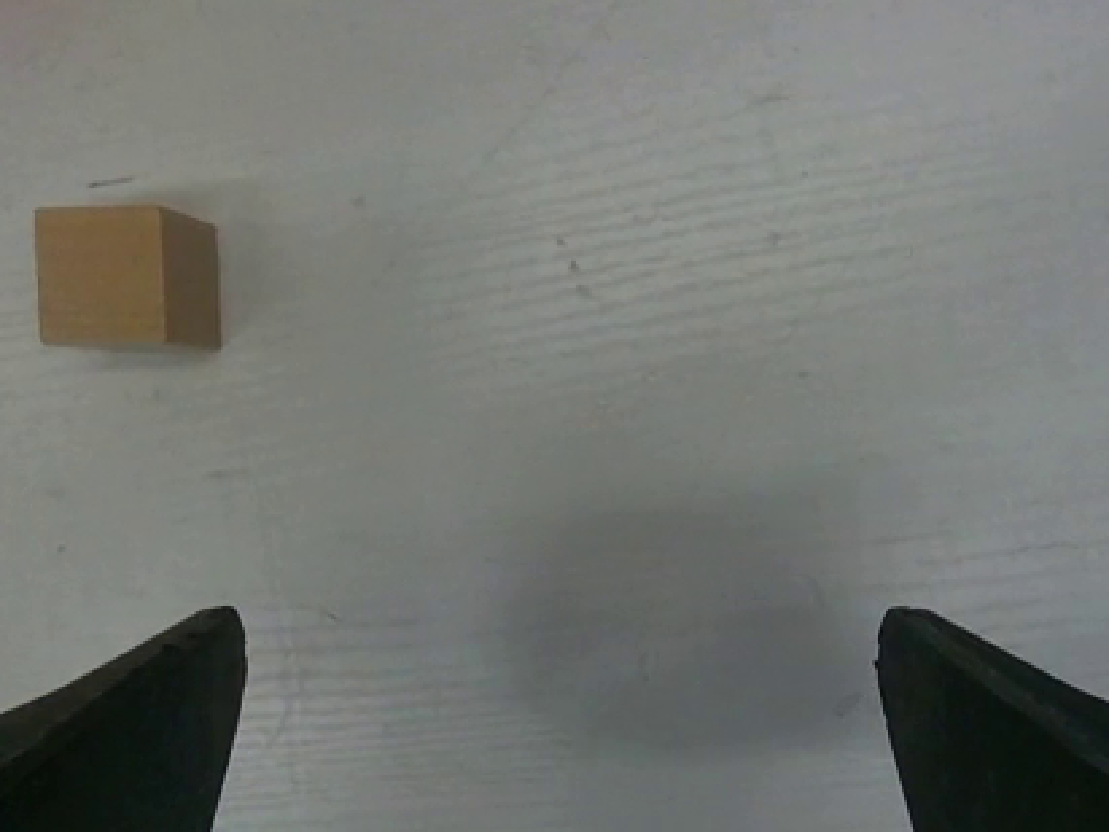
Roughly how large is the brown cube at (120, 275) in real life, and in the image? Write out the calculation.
Real span ≈ 3.3 cm
Endpoints: (36, 275), (219, 275)
Span in pixels = 219 - 36 = 183 px
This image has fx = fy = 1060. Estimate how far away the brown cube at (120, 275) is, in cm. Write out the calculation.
Depth = focal length * real span / span in pixels = 1060 * 3.3 / 183 = 19.1 cm
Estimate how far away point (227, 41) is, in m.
0.21
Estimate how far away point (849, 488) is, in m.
0.20
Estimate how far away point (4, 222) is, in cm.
21.5
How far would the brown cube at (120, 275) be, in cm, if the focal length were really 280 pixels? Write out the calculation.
Depth = focal length * real span / span in pixels = 280 * 3.3 / 183 = 5.0 cm
